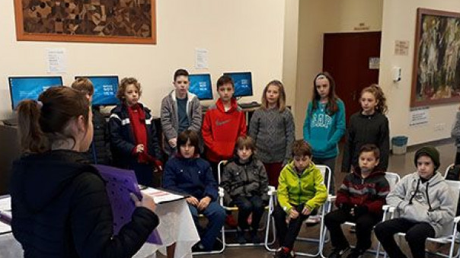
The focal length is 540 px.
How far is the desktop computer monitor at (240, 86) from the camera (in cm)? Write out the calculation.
Endpoints: (223, 74), (251, 74)
Physical size ≈ 33.3 cm
Size in the image = 251 - 223 = 28 px
Distance = focal length * physical size / size in the image = 540 * 33.3 / 28 = 642.2 cm
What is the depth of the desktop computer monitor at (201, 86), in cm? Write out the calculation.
Endpoints: (201, 73), (201, 100)
Physical size ≈ 29.6 cm
Size in the image = 100 - 73 = 27 px
Distance = focal length * physical size / size in the image = 540 * 29.6 / 27 = 592.0 cm
